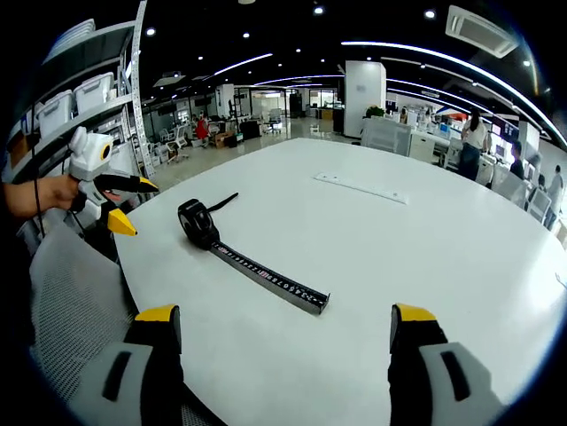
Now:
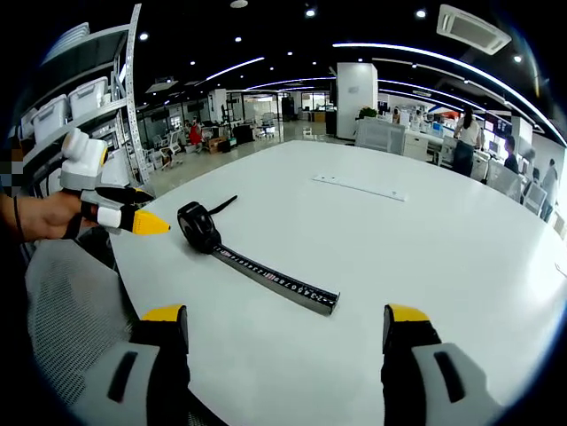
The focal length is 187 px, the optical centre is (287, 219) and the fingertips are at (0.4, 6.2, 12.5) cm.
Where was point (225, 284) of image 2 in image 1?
[222, 281]
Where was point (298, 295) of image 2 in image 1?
[289, 293]
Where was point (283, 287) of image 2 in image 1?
[275, 285]
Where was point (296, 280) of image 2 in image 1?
[288, 279]
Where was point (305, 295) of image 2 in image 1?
[296, 294]
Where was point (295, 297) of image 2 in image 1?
[287, 296]
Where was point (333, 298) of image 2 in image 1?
[323, 298]
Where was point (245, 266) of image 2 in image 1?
[241, 263]
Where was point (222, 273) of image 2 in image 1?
[219, 270]
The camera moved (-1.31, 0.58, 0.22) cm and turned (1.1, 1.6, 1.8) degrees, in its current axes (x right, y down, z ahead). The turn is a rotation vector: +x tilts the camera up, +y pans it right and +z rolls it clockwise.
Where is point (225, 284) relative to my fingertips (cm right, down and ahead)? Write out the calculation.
Same point in image 1: (222, 281)
Lens distortion: small
With the camera's turn undone = (222, 281) rotated by (-1.1, -1.6, -1.8) degrees = (218, 288)
Disparity in x = 218 − 225 = -7 px, too small to triangulate
Estimated depth ≈ 26.9 cm
Right of the camera ≈ -9.6 cm
Down from the camera ≈ 10.1 cm
From the fingertips = (right, down, depth) − fingertips = (-9.6, 10.1, 26.9) − (0.4, 6.2, 12.5) = (-10.0, 3.9, 14.4) cm
If I closed now, would that point be between the fingertips? no
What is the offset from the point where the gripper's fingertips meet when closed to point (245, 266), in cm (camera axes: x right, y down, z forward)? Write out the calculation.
Same point in image 1: (241, 263)
Lens distortion: small
With the camera's turn undone = (241, 263) rotated by (-1.1, -1.6, -1.8) degrees = (237, 269)
Disparity in x = 237 − 245 = -8 px, too small to triangulate
Estimated depth ≈ 28.6 cm
Right of the camera ≈ -6.6 cm
Down from the camera ≈ 7.5 cm
From the fingertips = (right, down, depth) − fingertips = (-6.6, 7.5, 28.6) − (0.4, 6.2, 12.5) = (-7.0, 1.3, 16.1) cm
If I closed now, would that point be between the fingertips? no
